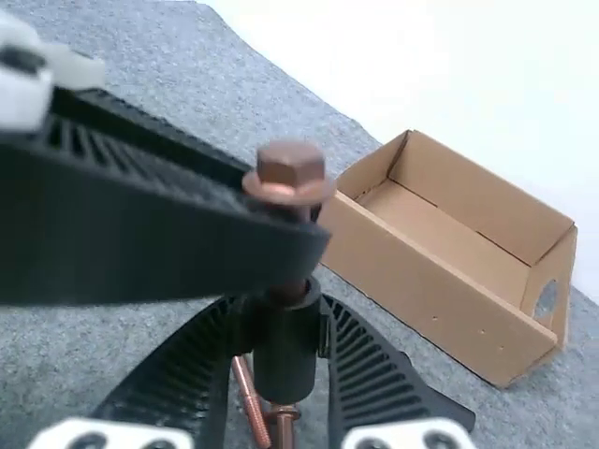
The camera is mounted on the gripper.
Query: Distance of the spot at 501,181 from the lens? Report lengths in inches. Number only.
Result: 16.9
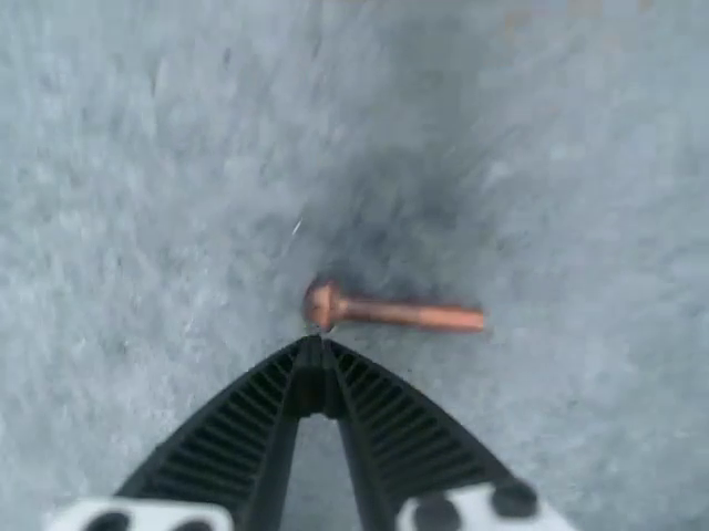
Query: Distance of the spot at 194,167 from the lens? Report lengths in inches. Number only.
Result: 7.3
